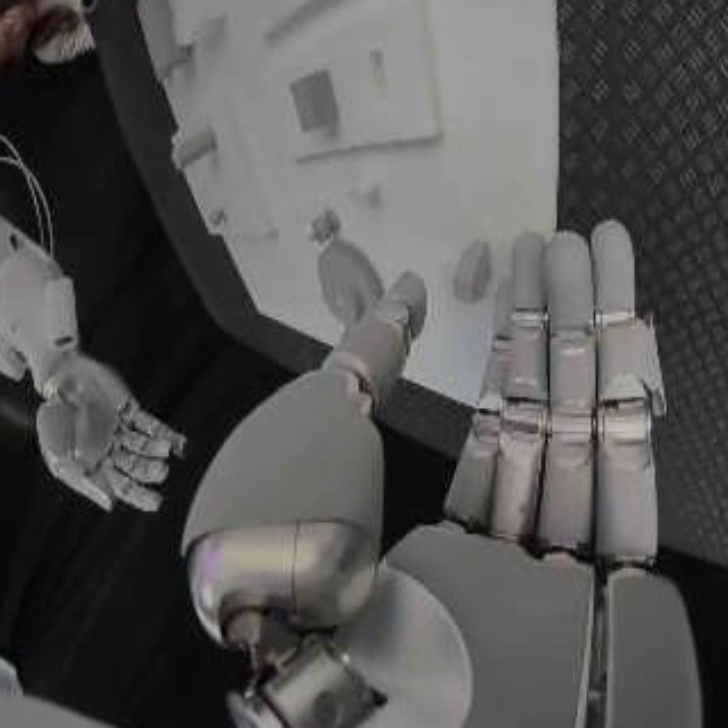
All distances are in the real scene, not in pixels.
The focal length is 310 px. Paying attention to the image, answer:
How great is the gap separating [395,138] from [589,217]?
0.295ft

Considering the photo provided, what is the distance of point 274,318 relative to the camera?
0.40 metres

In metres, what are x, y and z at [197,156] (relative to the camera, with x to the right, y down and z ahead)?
(-0.137, -0.127, 0.210)

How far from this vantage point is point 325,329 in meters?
0.31

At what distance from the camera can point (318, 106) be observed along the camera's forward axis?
0.13 metres

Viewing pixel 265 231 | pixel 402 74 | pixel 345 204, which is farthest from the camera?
pixel 265 231

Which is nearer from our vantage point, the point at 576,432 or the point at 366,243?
the point at 576,432

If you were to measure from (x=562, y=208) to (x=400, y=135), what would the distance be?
76 millimetres

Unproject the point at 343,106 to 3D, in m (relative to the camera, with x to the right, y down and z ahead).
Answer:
(-0.014, -0.101, 0.134)

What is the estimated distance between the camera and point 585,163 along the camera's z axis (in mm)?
86

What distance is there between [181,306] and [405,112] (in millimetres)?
1470

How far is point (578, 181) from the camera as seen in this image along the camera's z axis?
3.62 inches

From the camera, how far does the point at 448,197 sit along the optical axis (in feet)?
0.45

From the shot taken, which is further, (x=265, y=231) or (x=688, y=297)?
(x=265, y=231)

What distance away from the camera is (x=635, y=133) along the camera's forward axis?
0.07m

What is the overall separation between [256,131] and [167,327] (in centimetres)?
135.3

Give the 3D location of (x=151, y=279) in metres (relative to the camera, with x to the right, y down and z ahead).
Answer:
(-0.916, -0.273, 1.166)

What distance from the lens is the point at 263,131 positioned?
0.19 meters

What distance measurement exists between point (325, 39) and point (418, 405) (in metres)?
0.24

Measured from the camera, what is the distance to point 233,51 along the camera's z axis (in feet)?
0.54

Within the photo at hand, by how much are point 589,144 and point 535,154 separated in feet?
0.07

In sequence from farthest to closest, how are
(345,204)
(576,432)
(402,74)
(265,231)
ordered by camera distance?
(265,231), (345,204), (402,74), (576,432)

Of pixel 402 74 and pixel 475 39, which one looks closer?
pixel 475 39
